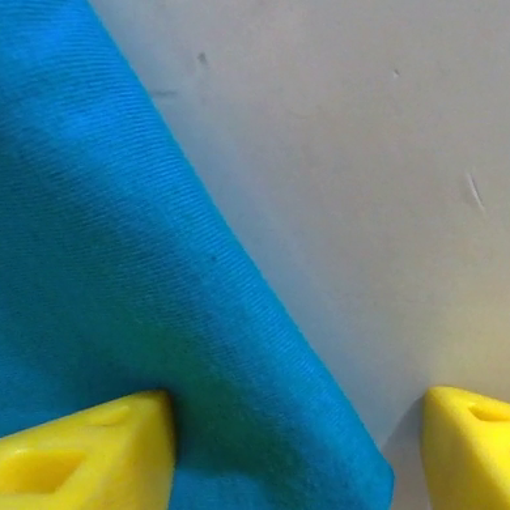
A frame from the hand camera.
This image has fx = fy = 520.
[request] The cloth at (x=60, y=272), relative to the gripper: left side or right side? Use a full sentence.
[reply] Relative to the gripper, the cloth at (x=60, y=272) is on the left.
